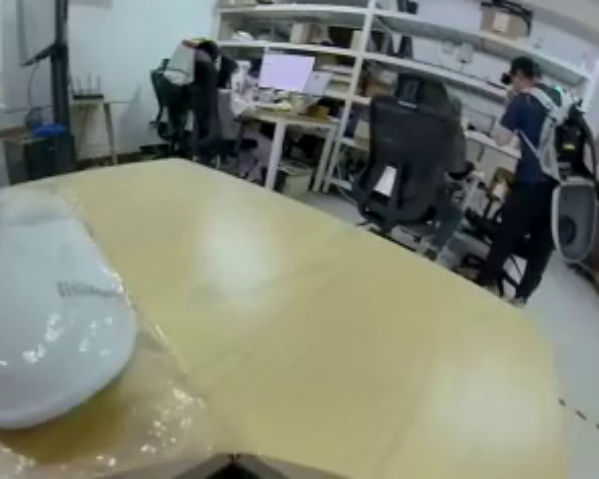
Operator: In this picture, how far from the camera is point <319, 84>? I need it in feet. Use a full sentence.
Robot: Relative to the camera, point <319, 84> sits at a depth of 8.5ft.
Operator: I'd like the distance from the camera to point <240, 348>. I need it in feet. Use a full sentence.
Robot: The camera sees point <240, 348> at a depth of 0.6ft.
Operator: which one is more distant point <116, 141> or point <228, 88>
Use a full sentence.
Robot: For point <116, 141> versus point <228, 88>, the deeper object is point <116, 141>.
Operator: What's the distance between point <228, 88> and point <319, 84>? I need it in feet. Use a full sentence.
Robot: The segment joining point <228, 88> and point <319, 84> has a length of 2.6ft.
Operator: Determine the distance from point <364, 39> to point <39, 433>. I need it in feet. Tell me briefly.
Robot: Straight-line distance, point <364, 39> to point <39, 433>: 11.3ft.
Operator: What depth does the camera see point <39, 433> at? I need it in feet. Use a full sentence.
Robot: The estimated depth of point <39, 433> from the camera is 0.3ft.
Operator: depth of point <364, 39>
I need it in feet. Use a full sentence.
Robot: From the lens, point <364, 39> is about 9.1ft away.
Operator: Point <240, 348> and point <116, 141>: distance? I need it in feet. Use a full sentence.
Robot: The distance from point <240, 348> to point <116, 141> is 11.6ft.
